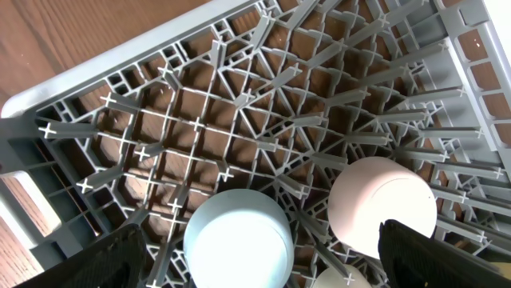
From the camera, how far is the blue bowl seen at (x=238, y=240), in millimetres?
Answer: Around 247 millimetres.
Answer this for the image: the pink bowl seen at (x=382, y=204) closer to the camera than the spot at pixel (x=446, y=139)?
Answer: Yes.
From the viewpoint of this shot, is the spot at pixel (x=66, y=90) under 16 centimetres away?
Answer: No.
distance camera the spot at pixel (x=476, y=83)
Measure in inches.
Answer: The spot at pixel (x=476, y=83) sits about 13.1 inches away.
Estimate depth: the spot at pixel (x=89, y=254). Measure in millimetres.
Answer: That's 69 millimetres.
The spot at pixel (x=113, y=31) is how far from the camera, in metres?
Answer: The spot at pixel (x=113, y=31) sits about 0.302 metres away.
